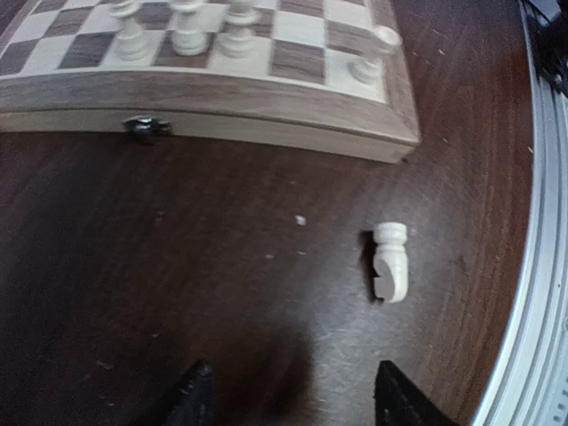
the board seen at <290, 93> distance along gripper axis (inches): 3.5
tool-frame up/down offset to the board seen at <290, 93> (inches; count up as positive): 3.4
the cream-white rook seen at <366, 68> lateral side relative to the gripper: right
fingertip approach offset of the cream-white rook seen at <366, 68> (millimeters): 99
